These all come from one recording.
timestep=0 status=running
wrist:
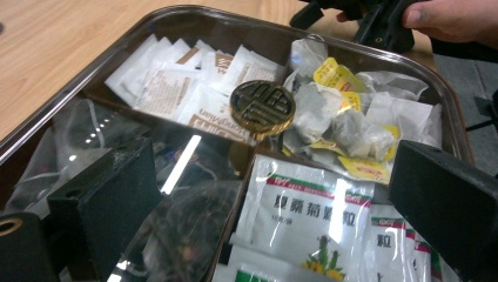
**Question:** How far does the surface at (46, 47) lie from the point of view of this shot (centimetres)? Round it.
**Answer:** Roughly 28 centimeters.

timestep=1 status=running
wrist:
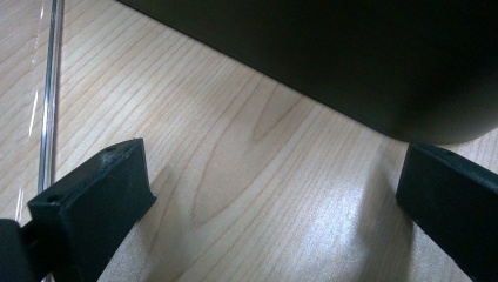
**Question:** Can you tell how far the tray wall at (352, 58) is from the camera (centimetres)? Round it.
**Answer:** Roughly 8 centimeters.

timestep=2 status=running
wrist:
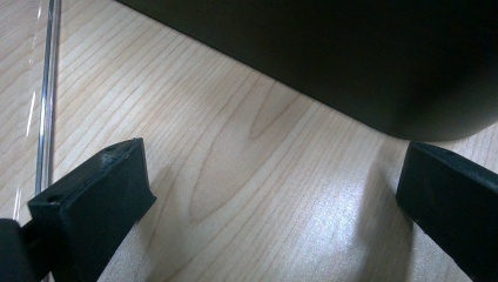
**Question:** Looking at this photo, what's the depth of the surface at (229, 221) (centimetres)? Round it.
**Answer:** Roughly 9 centimeters.

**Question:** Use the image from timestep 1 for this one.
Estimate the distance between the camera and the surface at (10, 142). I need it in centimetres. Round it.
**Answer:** Roughly 10 centimeters.

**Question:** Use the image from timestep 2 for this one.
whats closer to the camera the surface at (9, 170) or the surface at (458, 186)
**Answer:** The surface at (458, 186).

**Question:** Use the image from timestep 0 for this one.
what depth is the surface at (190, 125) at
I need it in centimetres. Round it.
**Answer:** Roughly 18 centimeters.

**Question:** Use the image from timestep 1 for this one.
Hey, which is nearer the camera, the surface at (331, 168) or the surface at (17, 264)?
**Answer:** The surface at (17, 264).

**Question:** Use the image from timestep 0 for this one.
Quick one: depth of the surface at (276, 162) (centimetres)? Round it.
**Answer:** Roughly 16 centimeters.

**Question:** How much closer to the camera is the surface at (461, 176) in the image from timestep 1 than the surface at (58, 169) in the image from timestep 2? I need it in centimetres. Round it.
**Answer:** 4 centimeters.

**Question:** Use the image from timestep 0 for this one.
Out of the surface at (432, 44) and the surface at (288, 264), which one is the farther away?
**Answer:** The surface at (432, 44).

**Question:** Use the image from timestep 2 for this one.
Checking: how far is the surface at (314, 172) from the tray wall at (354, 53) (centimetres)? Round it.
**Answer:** Roughly 4 centimeters.

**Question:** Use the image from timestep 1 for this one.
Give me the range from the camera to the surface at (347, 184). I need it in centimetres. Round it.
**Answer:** Roughly 10 centimeters.

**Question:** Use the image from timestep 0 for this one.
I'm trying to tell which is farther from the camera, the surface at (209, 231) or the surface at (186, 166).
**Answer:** The surface at (186, 166).

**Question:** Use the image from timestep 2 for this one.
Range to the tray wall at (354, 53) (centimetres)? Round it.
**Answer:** Roughly 8 centimeters.

